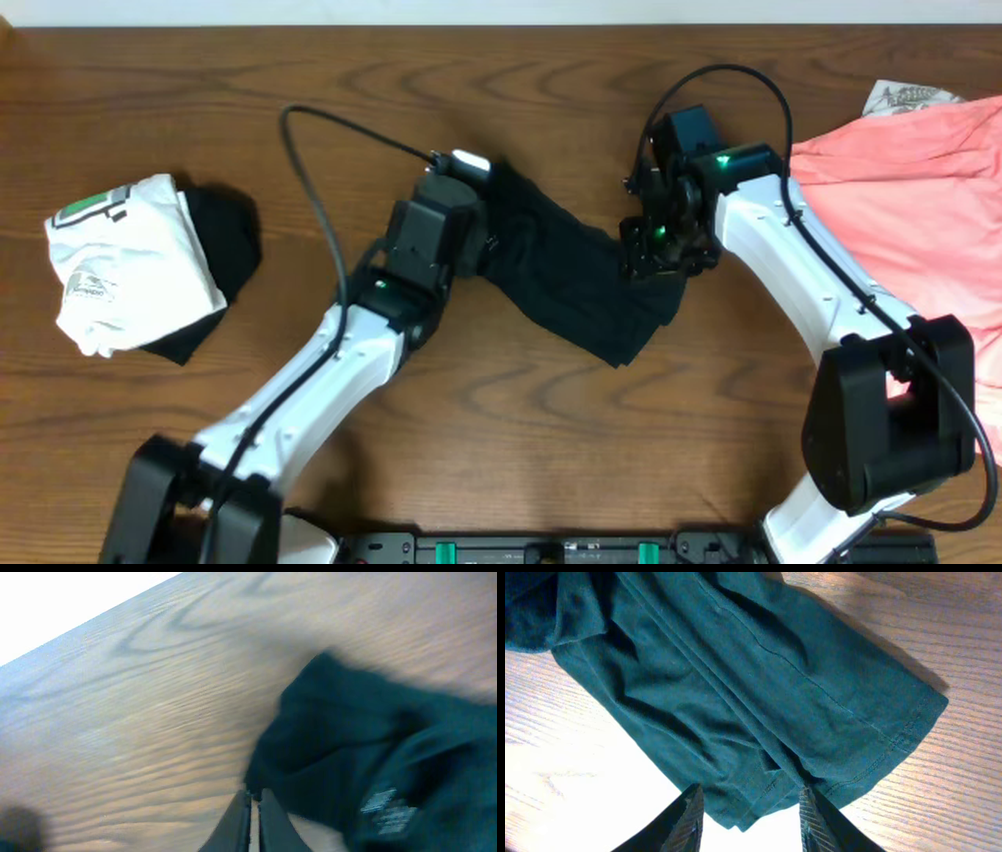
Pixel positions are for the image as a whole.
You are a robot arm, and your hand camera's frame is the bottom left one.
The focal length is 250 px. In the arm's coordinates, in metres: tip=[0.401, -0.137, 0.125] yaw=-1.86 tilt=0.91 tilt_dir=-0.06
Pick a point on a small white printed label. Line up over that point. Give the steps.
Small white printed label: pixel (385, 804)
Spot straight below the gripper: (290, 815)
Gap right in the picture ≈ 0.072 m
Gap up in the picture ≈ 0.007 m
Picture right, in the arm's axes = (cos(yaw), sin(yaw)) = (cos(-1.86), sin(-1.86)) = (-0.285, -0.958)
Picture up, in the arm's axes = (-sin(yaw), cos(yaw)) = (0.958, -0.285)
Move = gap right × picture right + gap up × picture up = 0.072 × (-0.285, -0.958) + 0.007 × (0.958, -0.285) = (-0.014, -0.071) m
Goal = tip + move = (0.401, -0.137) + (-0.014, -0.071) = (0.387, -0.208) m
Distance to move = √((-0.014)² + (-0.071)²) = 0.072 m
Lined up before the move (within 0.02 m)? 0.072 ≥ 0.02, so no
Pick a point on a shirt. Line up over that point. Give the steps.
Shirt: pixel (365, 743)
Spot straight below the gripper: (290, 815)
Gap right in the picture ≈ 0.065 m
Gap up in the picture ≈ 0.055 m
Picture right, in the arm's axes = (cos(yaw), sin(yaw)) = (cos(-1.86), sin(-1.86)) = (-0.285, -0.958)
Picture up, in the arm's axes = (-sin(yaw), cos(yaw)) = (0.958, -0.285)
Move = gap right × picture right + gap up × picture up = 0.065 × (-0.285, -0.958) + 0.055 × (0.958, -0.285) = (0.034, -0.078) m
Goal = tip + move = (0.401, -0.137) + (0.034, -0.078) = (0.435, -0.215) m
Distance to move = √(0.034² + (-0.078)²) = 0.085 m
Lined up before the move (within 0.02 m)? 0.085 ≥ 0.02, so no
